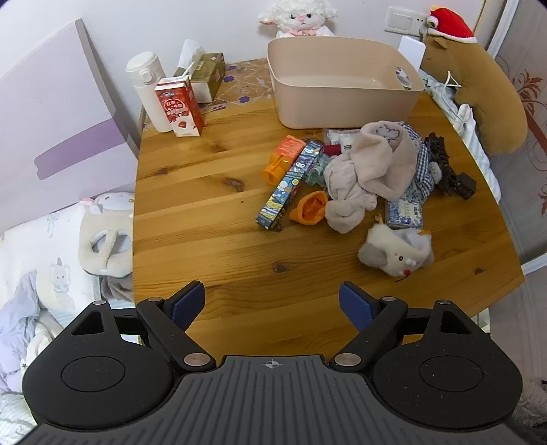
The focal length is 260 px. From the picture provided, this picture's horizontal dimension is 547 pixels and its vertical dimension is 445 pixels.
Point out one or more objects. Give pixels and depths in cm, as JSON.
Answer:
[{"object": "orange cup", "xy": [277, 166], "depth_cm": 39.4}, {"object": "red carton", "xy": [179, 106], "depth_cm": 40.8}, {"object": "long patterned box", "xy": [291, 181], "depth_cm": 39.2}, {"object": "beige bin", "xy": [342, 92], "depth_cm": 37.2}, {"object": "small plush mouse", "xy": [397, 252], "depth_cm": 33.4}, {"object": "tissue box", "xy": [209, 75], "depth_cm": 47.6}]

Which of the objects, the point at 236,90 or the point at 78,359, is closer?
the point at 78,359

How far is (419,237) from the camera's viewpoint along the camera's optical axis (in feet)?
1.113

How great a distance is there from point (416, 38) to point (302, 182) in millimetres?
684

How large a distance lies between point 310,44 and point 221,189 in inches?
15.01

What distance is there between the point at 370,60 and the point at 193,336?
0.676 m

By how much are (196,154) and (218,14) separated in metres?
0.373

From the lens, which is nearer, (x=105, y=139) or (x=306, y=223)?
(x=306, y=223)

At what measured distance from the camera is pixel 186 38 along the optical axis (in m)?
0.492

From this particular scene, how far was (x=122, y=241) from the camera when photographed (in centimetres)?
66.7

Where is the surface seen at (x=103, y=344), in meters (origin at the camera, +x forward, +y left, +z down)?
(0.058, 0.051, 0.036)

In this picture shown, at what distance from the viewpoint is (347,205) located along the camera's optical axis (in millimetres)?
355

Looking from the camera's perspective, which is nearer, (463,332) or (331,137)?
(463,332)

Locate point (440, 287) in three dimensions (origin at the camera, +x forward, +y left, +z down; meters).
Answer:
(0.340, -0.276, 0.105)

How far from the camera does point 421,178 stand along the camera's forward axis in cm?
37.6

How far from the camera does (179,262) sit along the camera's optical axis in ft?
1.269

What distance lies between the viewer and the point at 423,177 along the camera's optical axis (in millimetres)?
376

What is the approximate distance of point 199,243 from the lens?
15.66 inches
